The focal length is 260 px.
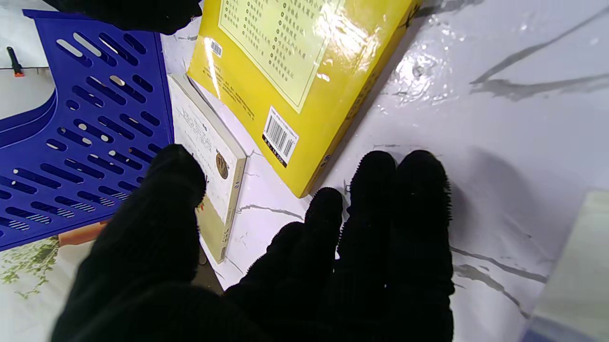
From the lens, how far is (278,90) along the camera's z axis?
155mm

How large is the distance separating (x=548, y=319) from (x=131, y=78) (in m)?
0.42

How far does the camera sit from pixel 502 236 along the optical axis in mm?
92

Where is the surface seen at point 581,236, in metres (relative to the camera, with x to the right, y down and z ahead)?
(0.085, 0.017, 0.075)

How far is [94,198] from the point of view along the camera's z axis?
35.9 cm

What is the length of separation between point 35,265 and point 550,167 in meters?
0.73

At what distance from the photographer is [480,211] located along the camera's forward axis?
0.10m

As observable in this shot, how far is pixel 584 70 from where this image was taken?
6.6 centimetres

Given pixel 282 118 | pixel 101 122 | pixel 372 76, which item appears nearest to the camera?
pixel 372 76

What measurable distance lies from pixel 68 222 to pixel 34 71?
83.9 centimetres

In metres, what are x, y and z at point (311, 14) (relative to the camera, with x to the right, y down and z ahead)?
(0.008, -0.079, 0.123)

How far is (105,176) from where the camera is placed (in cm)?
35.5

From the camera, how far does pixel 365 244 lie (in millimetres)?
94

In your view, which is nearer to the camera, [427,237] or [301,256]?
[427,237]

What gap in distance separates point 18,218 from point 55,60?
0.20 meters

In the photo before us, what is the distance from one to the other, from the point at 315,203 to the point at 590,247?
98mm

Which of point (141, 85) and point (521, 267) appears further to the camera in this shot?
point (141, 85)

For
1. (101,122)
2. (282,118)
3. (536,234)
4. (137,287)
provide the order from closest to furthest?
(137,287) < (536,234) < (282,118) < (101,122)

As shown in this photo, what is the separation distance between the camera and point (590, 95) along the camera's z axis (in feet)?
0.22

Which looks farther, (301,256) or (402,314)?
(301,256)

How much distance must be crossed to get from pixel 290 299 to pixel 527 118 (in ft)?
0.32

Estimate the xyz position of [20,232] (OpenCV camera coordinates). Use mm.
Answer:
(-348, 68, 323)

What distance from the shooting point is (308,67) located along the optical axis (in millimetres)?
133
